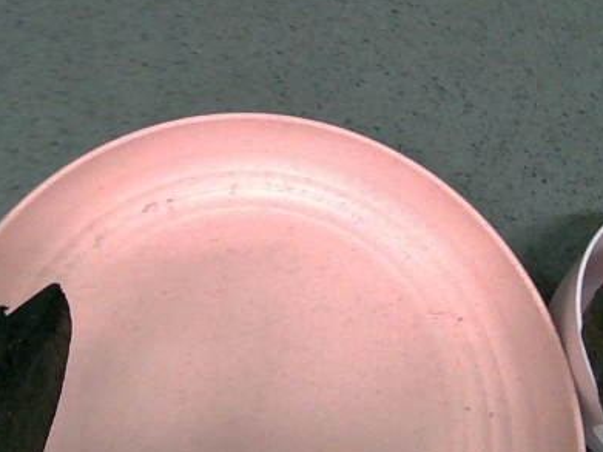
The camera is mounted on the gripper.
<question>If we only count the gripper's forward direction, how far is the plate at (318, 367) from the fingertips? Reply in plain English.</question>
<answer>The forward offset of the plate at (318, 367) from the gripper's fingertips along the gripper's axis is 9.4 centimeters.</answer>
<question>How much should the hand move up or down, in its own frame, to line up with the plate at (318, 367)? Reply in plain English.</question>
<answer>In the gripper's own frame, the vertical correction needed to align with the plate at (318, 367) is 10.8 centimeters down.</answer>
